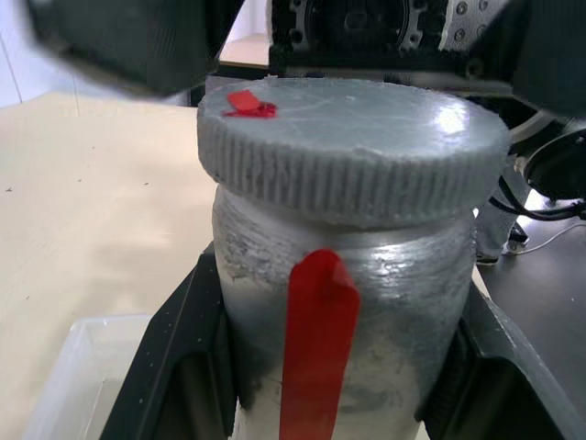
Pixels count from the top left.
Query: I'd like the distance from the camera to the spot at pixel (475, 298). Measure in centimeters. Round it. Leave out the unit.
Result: 7
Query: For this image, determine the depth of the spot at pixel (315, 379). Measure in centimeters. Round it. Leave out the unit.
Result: 6
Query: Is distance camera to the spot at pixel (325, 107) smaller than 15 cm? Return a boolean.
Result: true
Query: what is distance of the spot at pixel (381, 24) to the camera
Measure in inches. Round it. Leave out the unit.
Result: 4
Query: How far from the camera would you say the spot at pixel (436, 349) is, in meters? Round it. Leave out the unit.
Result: 0.06
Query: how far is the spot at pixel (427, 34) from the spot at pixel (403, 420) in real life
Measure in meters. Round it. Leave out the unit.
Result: 0.10
